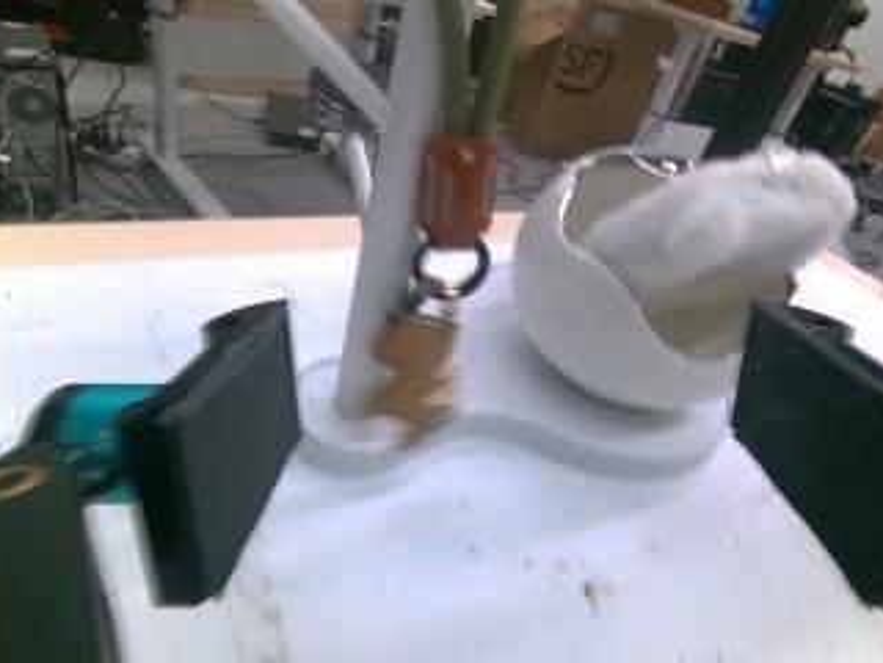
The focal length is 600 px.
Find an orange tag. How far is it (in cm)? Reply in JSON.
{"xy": [462, 158], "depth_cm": 17.1}
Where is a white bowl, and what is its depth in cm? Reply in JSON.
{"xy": [652, 366], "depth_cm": 25.2}
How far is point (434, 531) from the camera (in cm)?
23.0
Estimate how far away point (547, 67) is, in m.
2.508
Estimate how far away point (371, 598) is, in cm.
20.2
